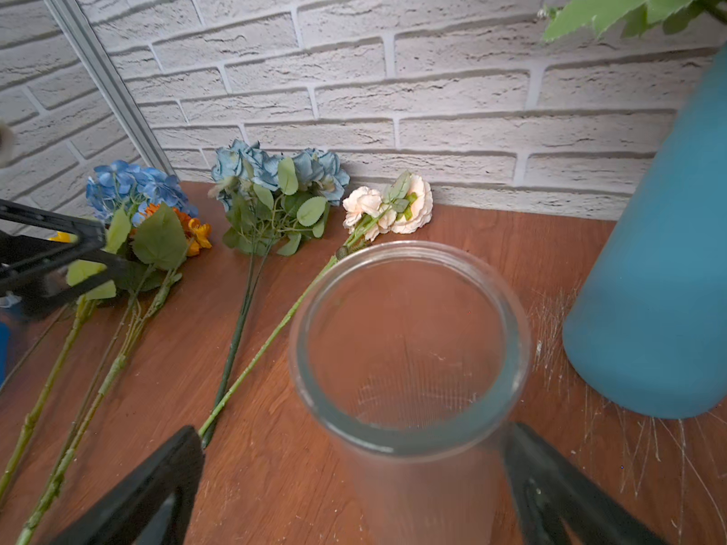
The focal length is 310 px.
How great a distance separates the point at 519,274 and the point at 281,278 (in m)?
0.297

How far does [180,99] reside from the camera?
589 mm

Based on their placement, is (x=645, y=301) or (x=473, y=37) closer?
(x=645, y=301)

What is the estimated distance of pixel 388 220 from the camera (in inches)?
16.90

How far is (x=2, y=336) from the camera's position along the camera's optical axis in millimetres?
415

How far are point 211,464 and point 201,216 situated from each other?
1.472 feet

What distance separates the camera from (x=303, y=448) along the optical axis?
0.263 metres

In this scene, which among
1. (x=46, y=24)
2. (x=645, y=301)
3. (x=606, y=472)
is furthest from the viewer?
(x=46, y=24)

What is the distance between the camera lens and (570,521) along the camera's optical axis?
0.073 m

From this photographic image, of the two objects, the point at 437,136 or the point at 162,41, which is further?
the point at 162,41

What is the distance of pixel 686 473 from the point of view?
0.708 feet

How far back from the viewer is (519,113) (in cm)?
38.4

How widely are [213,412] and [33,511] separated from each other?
0.168 m

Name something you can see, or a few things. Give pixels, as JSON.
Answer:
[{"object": "glass vase", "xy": [409, 349]}]

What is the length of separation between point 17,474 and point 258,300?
27.2 cm

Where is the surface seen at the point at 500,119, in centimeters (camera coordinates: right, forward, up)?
(17.4, 39.6, 18.5)

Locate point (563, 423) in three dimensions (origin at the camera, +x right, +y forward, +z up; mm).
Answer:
(155, 247, -110)

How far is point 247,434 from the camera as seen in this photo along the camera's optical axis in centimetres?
27.8
